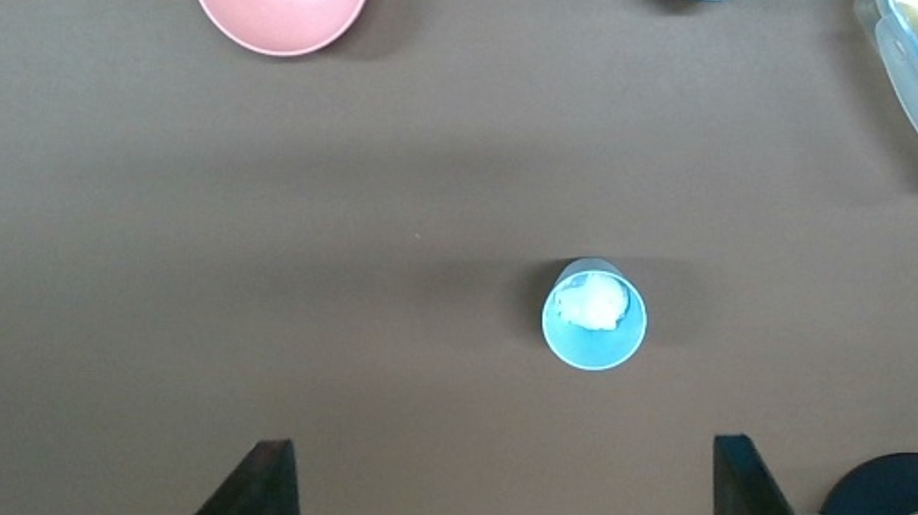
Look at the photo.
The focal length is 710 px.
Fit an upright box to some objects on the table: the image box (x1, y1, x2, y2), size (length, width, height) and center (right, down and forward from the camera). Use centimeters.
blue cup: [542, 258, 647, 370]; [7.7, 7.5, 6.4]; [10.9, 4.3, 57.0] cm

